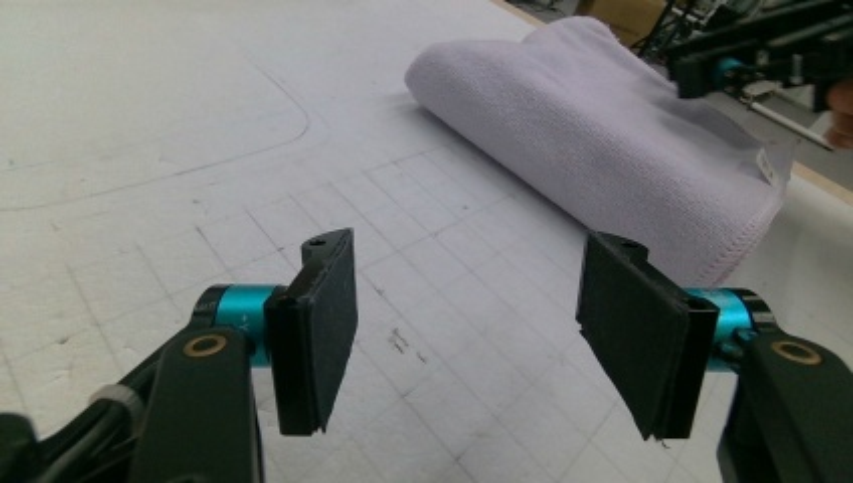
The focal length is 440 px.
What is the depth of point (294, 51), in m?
0.279
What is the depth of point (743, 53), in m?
0.240
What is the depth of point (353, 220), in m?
0.184
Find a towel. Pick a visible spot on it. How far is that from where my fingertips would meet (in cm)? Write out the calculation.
Where the fingertips would meet: at (464, 270), depth ~ 11.4 cm
Towel: at (604, 131), depth ~ 20.2 cm
Ahead = object depth - fingertip depth = 20.2 - 11.4 = 8.8 cm
Right of the fingertips ~ 7.3 cm
Down from the fingertips ~ -5.8 cm
Total distance = sqrt(ahead**2 + right**2 + down**2) = sqrt(8.8**2 + 7.3**2 + (-5.8)**2) = 12.8 cm
